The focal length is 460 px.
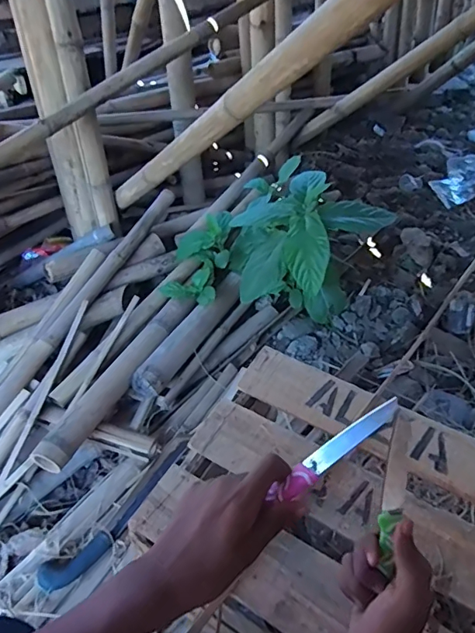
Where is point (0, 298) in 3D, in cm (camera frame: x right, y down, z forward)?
(-76.2, -5.9, 148.4)

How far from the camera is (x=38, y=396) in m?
1.075

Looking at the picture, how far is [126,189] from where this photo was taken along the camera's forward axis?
1393mm

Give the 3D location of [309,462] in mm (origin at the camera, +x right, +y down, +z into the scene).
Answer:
(59, 121, 382)

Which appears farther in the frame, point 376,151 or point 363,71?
point 363,71

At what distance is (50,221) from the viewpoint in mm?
1642

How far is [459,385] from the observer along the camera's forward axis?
3.921 feet

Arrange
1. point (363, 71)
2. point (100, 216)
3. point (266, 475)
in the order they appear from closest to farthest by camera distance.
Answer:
point (266, 475), point (100, 216), point (363, 71)

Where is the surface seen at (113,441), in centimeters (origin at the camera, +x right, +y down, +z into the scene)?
(-27.2, 27.4, 101.7)

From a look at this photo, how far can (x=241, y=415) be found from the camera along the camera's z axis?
67.6 cm

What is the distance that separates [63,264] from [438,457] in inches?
45.44

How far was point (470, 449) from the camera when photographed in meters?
0.628

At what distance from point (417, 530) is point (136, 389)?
704 mm

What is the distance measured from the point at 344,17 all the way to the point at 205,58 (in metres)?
1.588

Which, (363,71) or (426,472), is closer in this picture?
(426,472)

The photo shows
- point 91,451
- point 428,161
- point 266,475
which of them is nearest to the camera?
point 266,475

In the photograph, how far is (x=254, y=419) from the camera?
0.671 meters

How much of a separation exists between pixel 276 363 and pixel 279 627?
35.5 cm

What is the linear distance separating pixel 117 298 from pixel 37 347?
0.253m

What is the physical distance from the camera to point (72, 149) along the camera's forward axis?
133.1 centimetres

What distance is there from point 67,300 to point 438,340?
104.3cm

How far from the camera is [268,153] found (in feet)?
6.011

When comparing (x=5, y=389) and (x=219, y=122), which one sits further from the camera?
(x=5, y=389)
